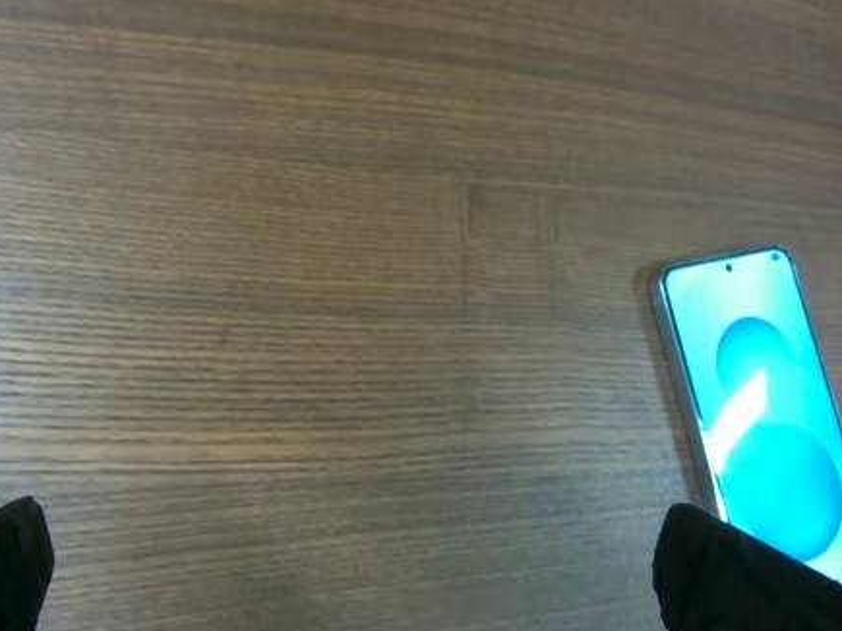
Side of the phone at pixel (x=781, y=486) with respect to the end effector: left or right? Easy: right.
The phone: how far in front of the fingers, along the direction the hand points? About 4.5 in.
